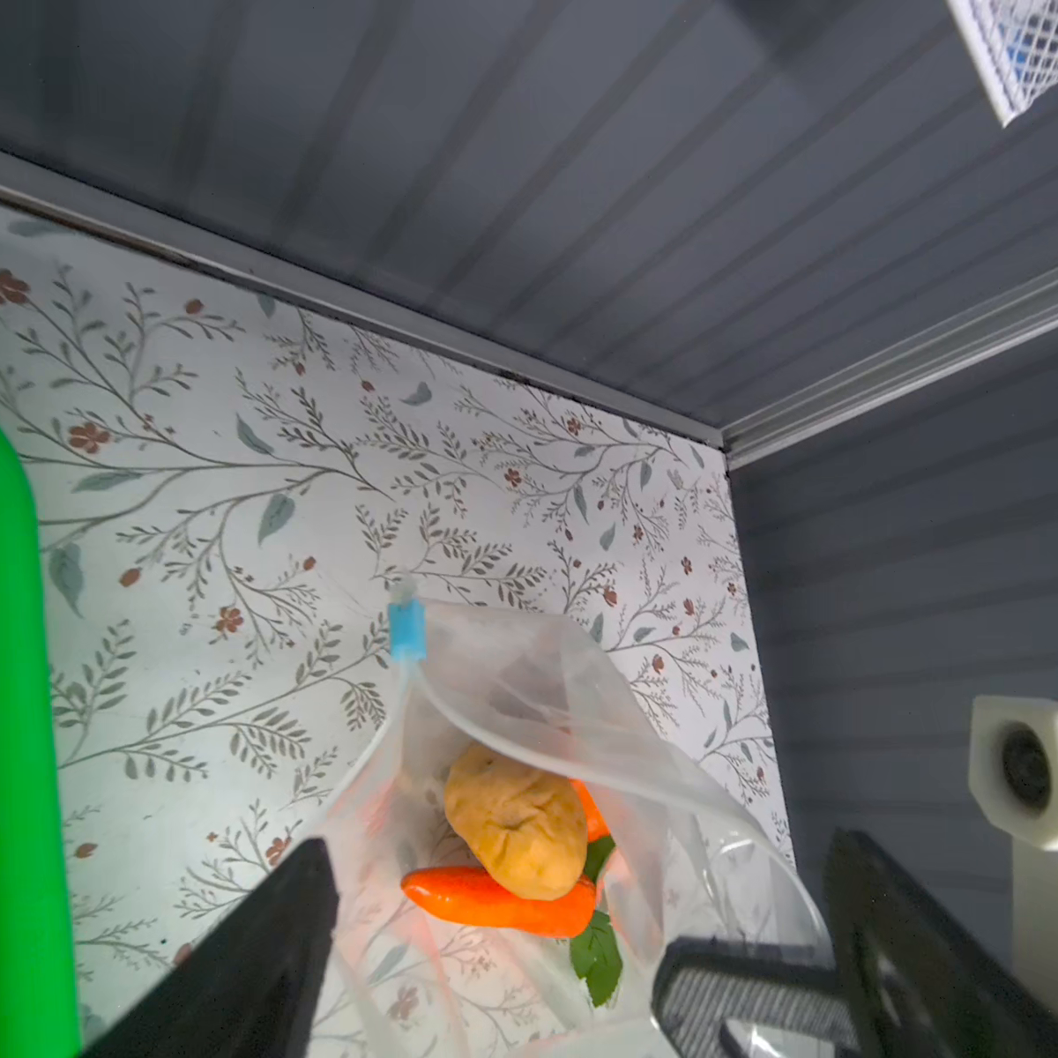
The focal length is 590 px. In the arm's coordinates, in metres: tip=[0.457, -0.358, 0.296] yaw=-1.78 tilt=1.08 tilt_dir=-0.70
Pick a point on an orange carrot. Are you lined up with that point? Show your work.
Orange carrot: at (500, 902)
Where the gripper would land if it went straight down: (189, 839)
Offset right in the image ~ 0.145 m
Offset up in the image ~ -0.031 m
Image right, in the arm's axes = (cos(yaw), sin(yaw)) = (cos(-1.78), sin(-1.78)) = (-0.208, -0.978)
Image up, in the arm's axes = (-sin(yaw), cos(yaw)) = (0.978, -0.208)
Move = offset right * image right + offset up * image up = 0.145 * (-0.208, -0.978) + (-0.031) * (0.978, -0.208) = (-0.060, -0.135) m
Target = tip + move = (0.457, -0.358) + (-0.060, -0.135) = (0.397, -0.493) m
Distance to move = sqrt((-0.060)**2 + (-0.135)**2) = 0.148 m
Lined up (within 0.02 m)? 0.148 >= 0.02, so no
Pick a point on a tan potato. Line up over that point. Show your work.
Tan potato: at (526, 821)
Where the gripper would land if it went straight down: (189, 839)
Offset right in the image ~ 0.138 m
Offset up in the image ~ 0.007 m
Image right, in the arm's axes = (cos(yaw), sin(yaw)) = (cos(-1.78), sin(-1.78)) = (-0.208, -0.978)
Image up, in the arm's axes = (-sin(yaw), cos(yaw)) = (0.978, -0.208)
Move = offset right * image right + offset up * image up = 0.138 * (-0.208, -0.978) + 0.007 * (0.978, -0.208) = (-0.022, -0.136) m
Target = tip + move = (0.457, -0.358) + (-0.022, -0.136) = (0.435, -0.494) m
Distance to move = sqrt((-0.022)**2 + (-0.136)**2) = 0.138 m
Lined up to begin with (within 0.02 m)? 0.138 >= 0.02, so no
